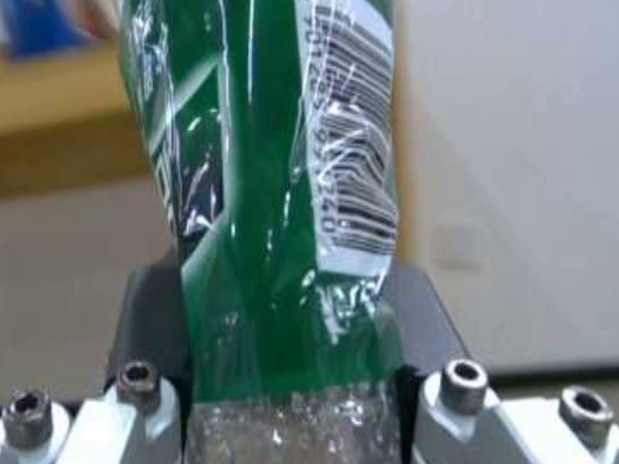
depth to the point at (66, 317)	1.73 metres.
depth to the point at (66, 94)	1.17 metres.
depth to the point at (471, 294)	1.61 metres.
depth to the point at (75, 326)	1.72 metres.
depth to the point at (569, 209)	1.57 metres.
